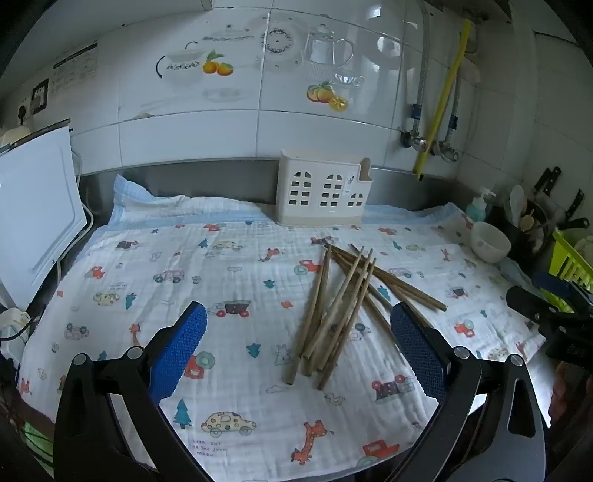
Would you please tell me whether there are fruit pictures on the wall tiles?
Yes, there are fruit pictures on the wall tiles.
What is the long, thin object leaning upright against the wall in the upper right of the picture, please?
It is a long yellow stick or pole.
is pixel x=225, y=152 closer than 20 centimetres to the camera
No
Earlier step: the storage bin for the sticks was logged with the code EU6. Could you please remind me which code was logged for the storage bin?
EU6
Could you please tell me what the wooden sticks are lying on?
A white printed cloth
